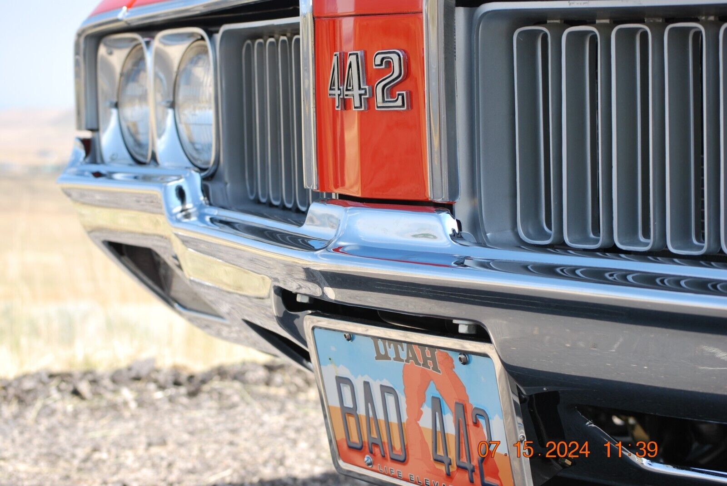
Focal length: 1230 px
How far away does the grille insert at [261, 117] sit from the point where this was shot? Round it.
approximately 141 cm
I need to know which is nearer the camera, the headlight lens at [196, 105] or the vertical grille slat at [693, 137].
the vertical grille slat
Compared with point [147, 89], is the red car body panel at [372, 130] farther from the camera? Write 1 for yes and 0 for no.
0
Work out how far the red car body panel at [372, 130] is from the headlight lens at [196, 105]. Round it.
approximately 40 cm
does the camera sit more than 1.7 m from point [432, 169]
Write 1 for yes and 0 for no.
0
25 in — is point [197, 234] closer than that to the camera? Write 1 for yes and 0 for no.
0
